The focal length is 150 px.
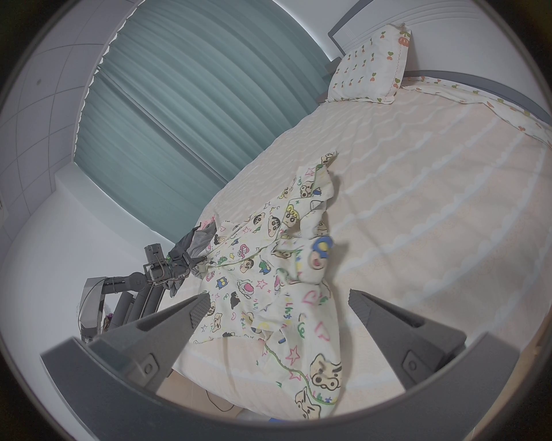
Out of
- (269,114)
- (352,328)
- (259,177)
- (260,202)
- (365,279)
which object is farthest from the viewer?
(269,114)

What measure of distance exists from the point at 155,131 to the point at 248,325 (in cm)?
202.0

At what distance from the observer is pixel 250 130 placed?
1.379 meters

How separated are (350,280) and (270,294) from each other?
14.5cm

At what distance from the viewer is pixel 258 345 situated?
0.702ft

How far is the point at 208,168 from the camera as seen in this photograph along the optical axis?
1.584 metres

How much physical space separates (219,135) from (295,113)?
0.817m

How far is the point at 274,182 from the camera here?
599 millimetres

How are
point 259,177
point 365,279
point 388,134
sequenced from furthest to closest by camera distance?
point 259,177
point 388,134
point 365,279

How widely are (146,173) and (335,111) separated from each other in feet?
7.138

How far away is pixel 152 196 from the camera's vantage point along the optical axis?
172.9 centimetres

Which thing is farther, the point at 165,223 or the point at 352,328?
the point at 165,223

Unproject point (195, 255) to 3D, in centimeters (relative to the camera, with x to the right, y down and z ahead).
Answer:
(-34.0, 14.4, 57.5)

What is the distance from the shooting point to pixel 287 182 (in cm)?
50.9

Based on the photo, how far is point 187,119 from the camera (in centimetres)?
122.2

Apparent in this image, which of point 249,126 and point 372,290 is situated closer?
point 372,290

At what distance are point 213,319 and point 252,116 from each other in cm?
161.4

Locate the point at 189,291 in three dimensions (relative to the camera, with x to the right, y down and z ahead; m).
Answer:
(-0.372, 0.306, 0.556)

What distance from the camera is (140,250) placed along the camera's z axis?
1.832 meters

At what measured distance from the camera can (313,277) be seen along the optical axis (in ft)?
0.653

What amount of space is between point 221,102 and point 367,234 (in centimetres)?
165.5

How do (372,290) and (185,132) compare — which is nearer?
(372,290)

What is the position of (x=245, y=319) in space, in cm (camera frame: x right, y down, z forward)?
(-6.0, 19.5, 25.8)
